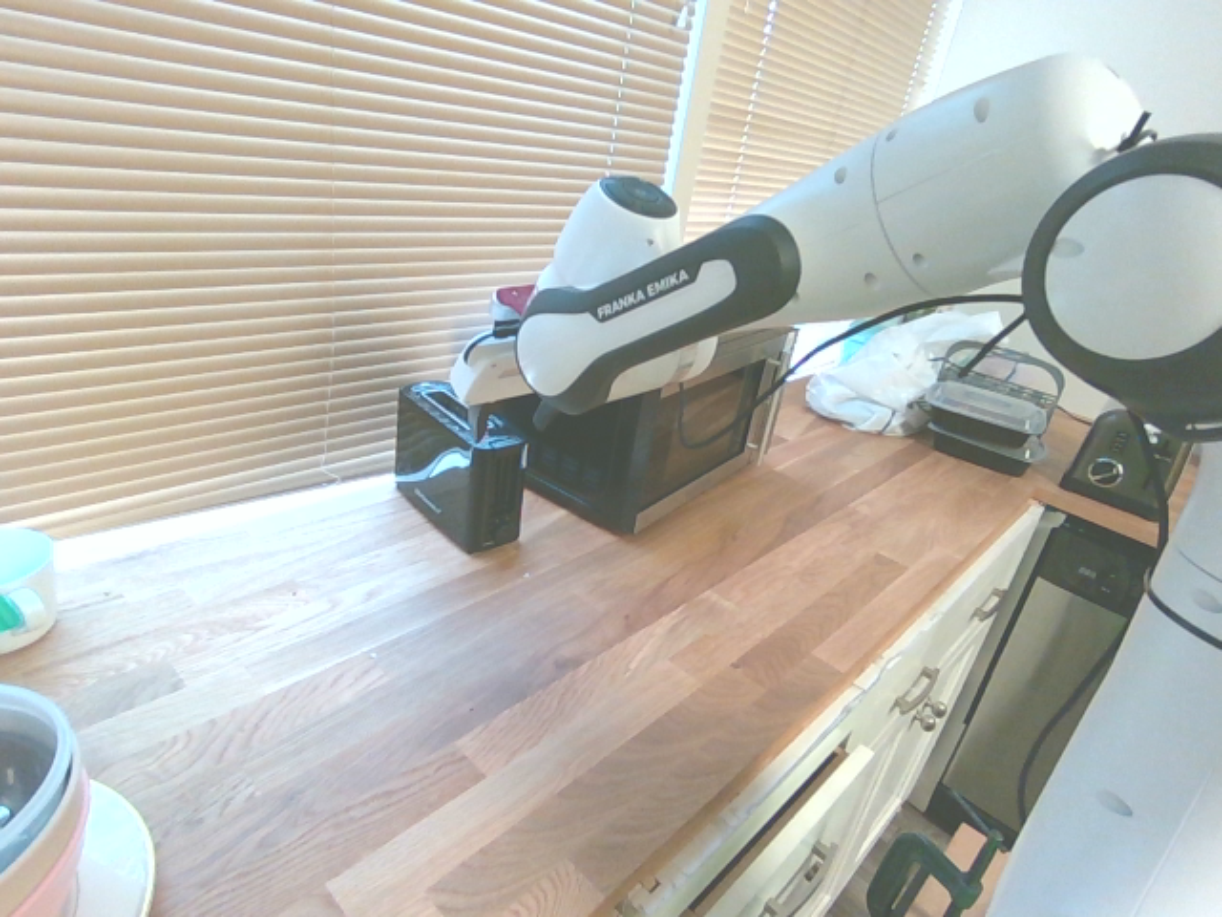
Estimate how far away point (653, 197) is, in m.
0.632
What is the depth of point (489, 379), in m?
0.729
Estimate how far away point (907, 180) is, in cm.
40.7
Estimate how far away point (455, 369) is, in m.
0.738
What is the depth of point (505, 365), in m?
0.722
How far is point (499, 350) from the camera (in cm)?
71.0
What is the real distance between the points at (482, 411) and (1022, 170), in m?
0.552
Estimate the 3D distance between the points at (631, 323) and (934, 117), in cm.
21.6
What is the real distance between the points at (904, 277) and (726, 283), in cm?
10.3
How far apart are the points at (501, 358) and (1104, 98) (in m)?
0.491
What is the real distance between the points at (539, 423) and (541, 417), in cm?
0.9
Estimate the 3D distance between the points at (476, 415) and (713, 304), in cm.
40.2
